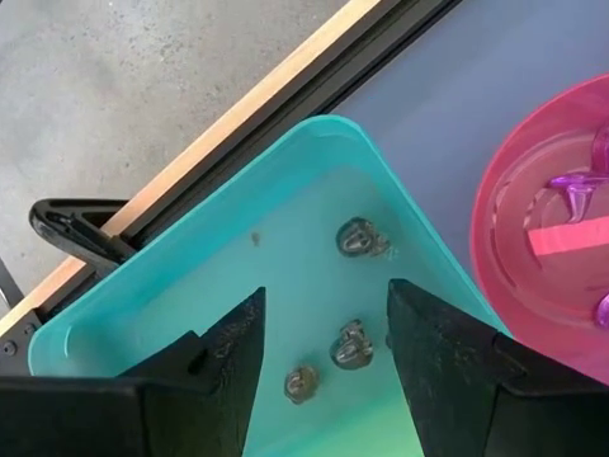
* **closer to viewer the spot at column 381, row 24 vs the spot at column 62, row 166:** The spot at column 381, row 24
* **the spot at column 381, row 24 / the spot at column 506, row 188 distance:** 96 millimeters
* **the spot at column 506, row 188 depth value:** 197 millimeters
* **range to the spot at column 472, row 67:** 202 millimeters
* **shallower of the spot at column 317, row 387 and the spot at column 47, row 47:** The spot at column 317, row 387
